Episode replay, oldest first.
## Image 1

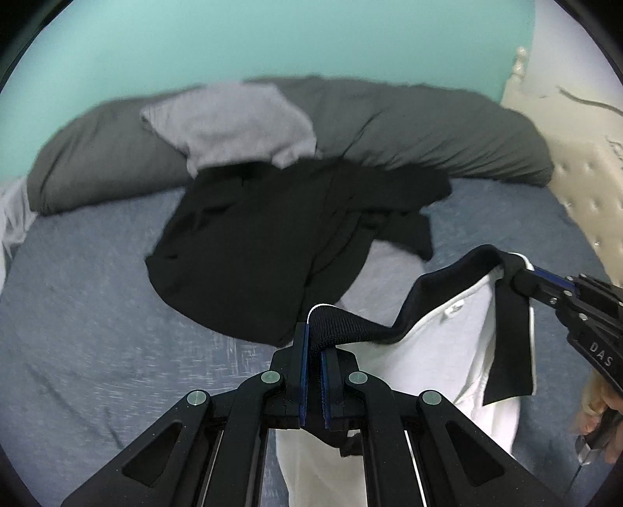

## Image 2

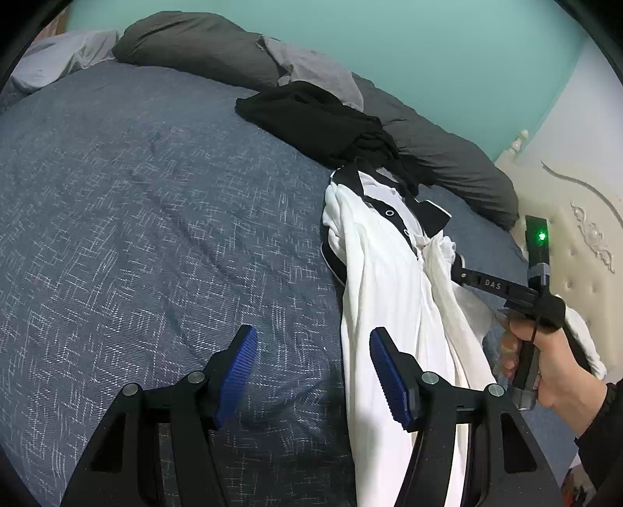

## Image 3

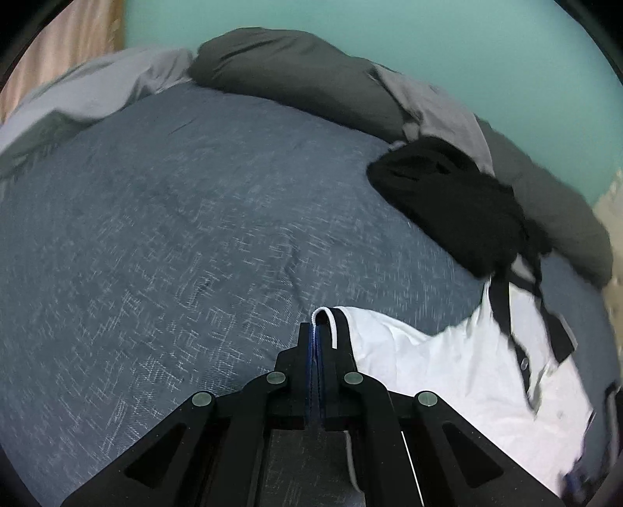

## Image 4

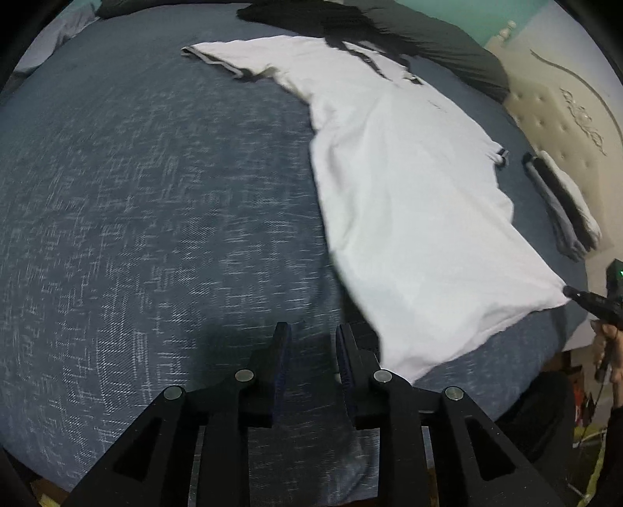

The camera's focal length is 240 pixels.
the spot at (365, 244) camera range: 20.0 centimeters
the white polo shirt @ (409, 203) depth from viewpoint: 24.0 centimeters
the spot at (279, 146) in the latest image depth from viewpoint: 21.6 centimeters
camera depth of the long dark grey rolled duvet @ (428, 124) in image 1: 46.1 centimeters
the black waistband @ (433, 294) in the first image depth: 12.7 centimeters
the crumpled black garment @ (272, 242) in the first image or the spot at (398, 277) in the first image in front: the crumpled black garment @ (272, 242) in the first image
